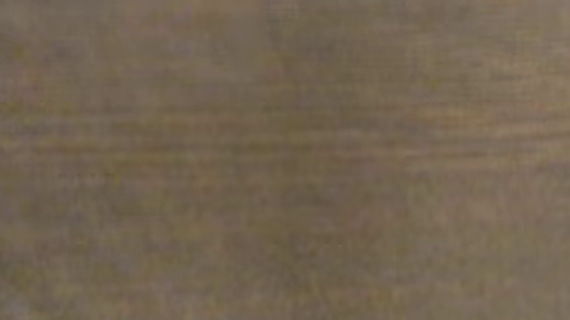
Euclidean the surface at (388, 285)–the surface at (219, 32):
14.6cm.
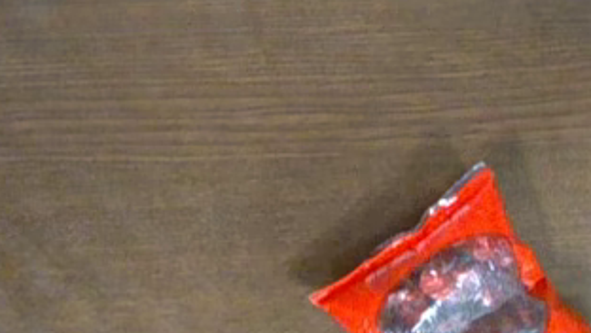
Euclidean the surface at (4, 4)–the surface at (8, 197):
10.9cm.
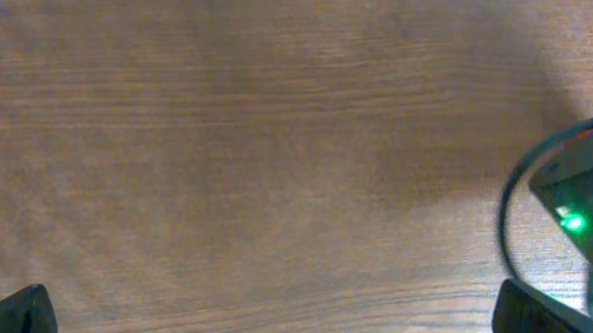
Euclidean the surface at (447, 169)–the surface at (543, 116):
9.0cm.
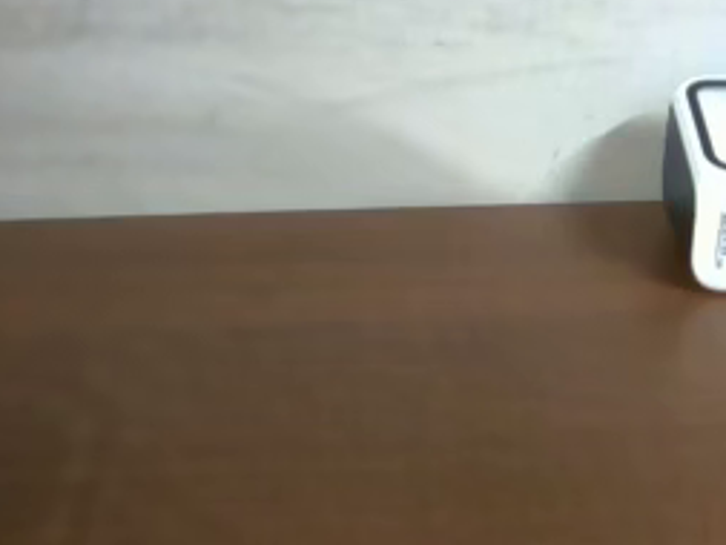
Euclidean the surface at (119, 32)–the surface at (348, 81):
14.6cm.
